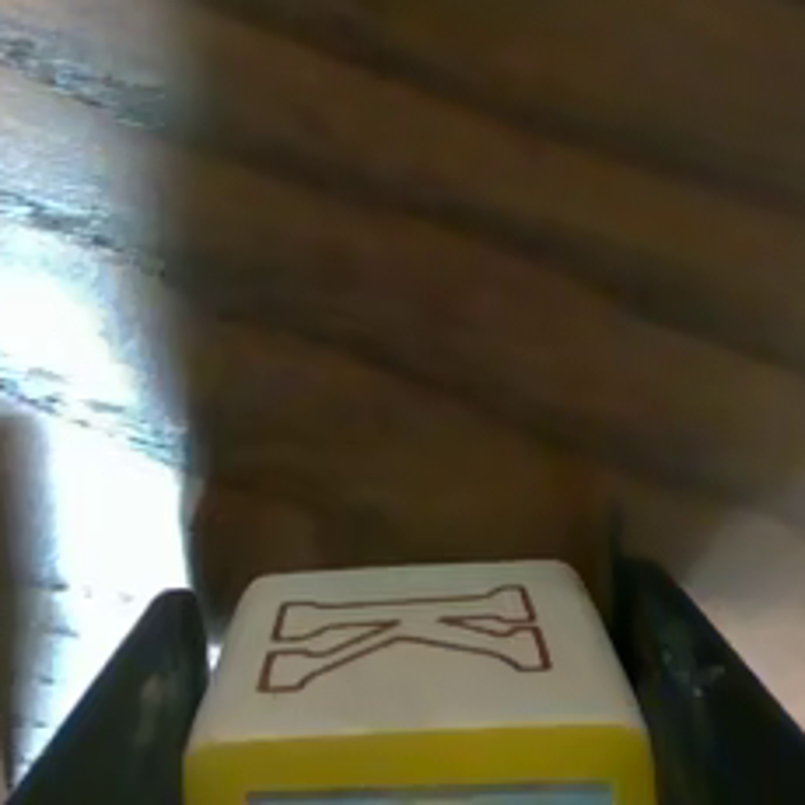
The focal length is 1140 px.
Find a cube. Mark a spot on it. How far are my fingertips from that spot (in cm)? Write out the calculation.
Where the fingertips would meet: pixel (375, 678), depth ~ 9.5 cm
Cube: pixel (414, 750), depth ~ 7.1 cm
Forward = object depth - fingertip depth = 7.1 - 9.5 = -2.4 cm
Right of the fingertips ~ 0.3 cm
Down from the fingertips ~ -0.4 cm
Straight-line distance = sqrt(forward**2 + right**2 + down**2) = sqrt((-2.4)**2 + 0.3**2 + (-0.4)**2) = 2.5 cm
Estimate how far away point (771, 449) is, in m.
0.095
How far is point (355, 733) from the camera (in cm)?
7.1
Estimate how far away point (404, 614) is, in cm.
8.8
